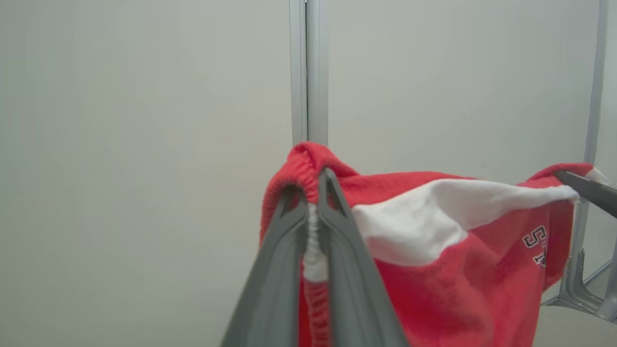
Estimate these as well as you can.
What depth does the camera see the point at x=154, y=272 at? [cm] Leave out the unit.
41.9
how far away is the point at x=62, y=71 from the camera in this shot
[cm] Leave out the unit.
32.8
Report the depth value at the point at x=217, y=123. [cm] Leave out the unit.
41.0
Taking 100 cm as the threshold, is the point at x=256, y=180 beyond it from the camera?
No
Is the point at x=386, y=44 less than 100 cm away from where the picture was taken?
Yes
